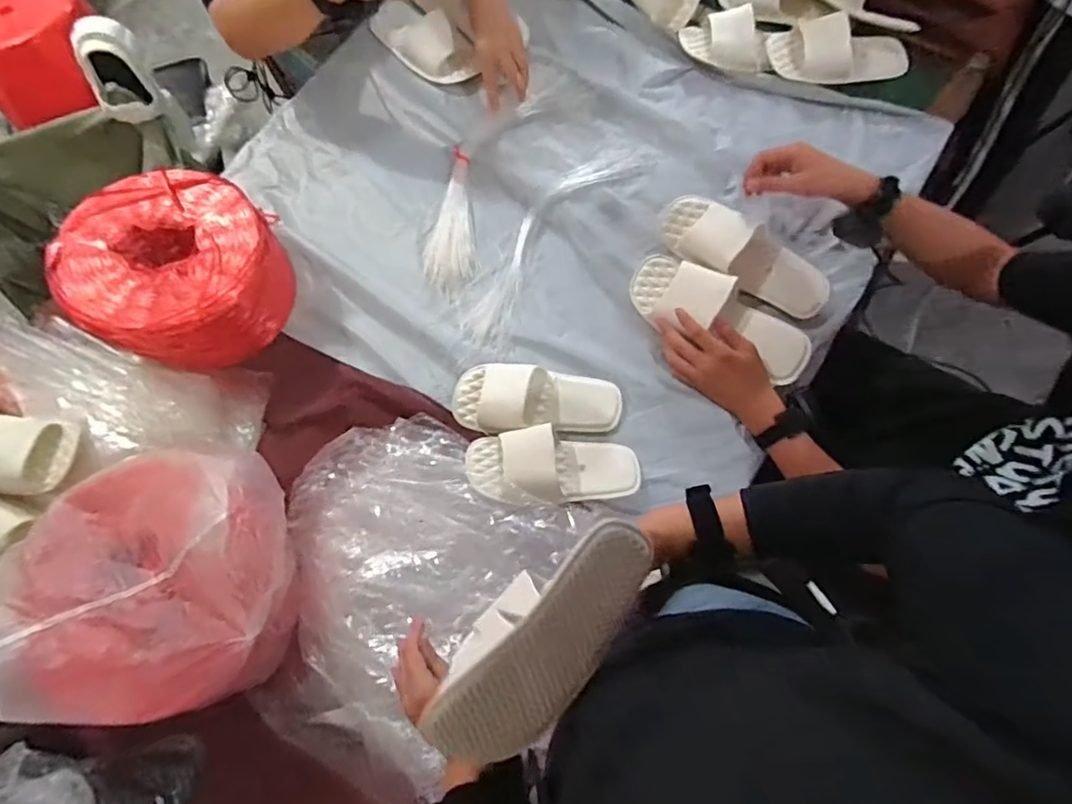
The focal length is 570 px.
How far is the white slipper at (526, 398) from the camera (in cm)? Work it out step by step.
Edge pixels: (451, 398), (622, 398)
Actual size across the view: about 24.1 cm
Apparent size = 622 - 451 = 171 px
Distance from the camera = focal length * actual size / apparent size = 570 * 24.1 / 171 = 80.3 cm
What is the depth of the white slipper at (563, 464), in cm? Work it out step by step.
Edge pixels: (466, 467), (639, 461)
Actual size across the view: about 23.6 cm
Apparent size = sqrt((639 - 466)^2 + (467 - 461)^2) = 173 px
Distance from the camera = focal length * actual size / apparent size = 570 * 23.6 / 173 = 77.8 cm
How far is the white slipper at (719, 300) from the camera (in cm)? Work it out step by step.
Edge pixels: (634, 272), (810, 358)
Actual size across the view: about 28.2 cm
Apparent size = sqrt((810 - 634)^2 + (358 - 272)^2) = 196 px
Distance from the camera = focal length * actual size / apparent size = 570 * 28.2 / 196 = 82.0 cm
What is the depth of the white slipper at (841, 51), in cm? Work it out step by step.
Edge pixels: (767, 58), (902, 44)
Actual size across the view: about 22.0 cm
Apparent size = sqrt((902 - 767)^2 + (58 - 44)^2) = 136 px
Distance from the camera = focal length * actual size / apparent size = 570 * 22.0 / 136 = 92.2 cm
